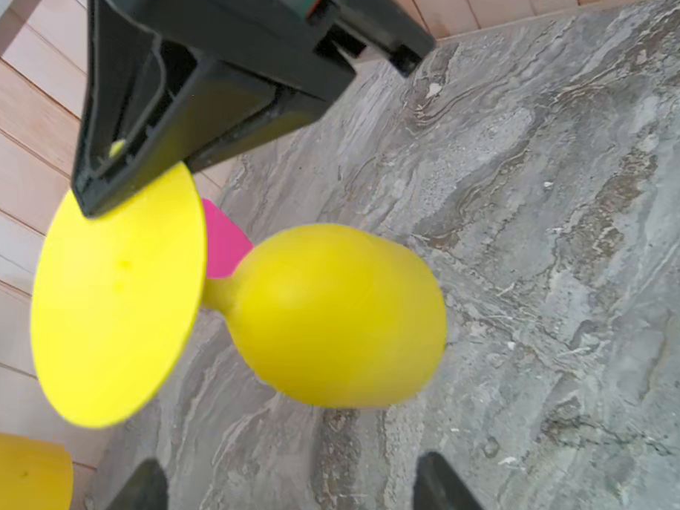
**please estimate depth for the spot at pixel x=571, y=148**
It's roughly 47.3 centimeters from the lens.

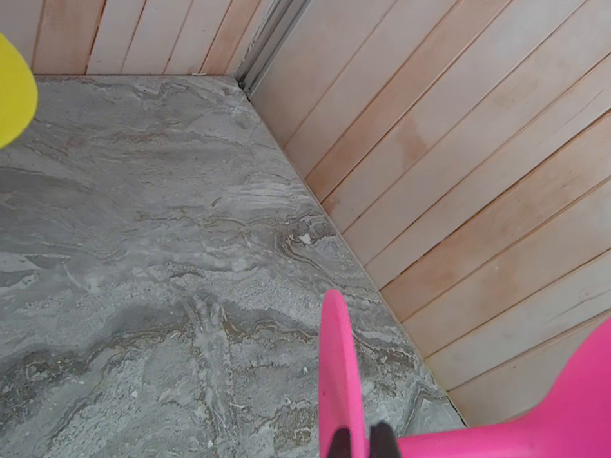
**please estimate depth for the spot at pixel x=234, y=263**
It's roughly 58.4 centimeters from the lens.

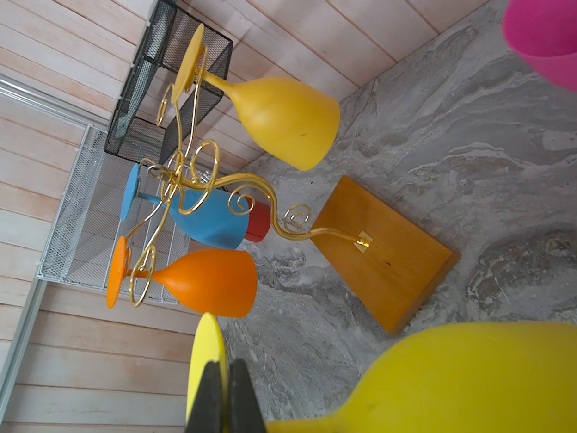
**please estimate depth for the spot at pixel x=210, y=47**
It's roughly 53.7 centimeters from the lens.

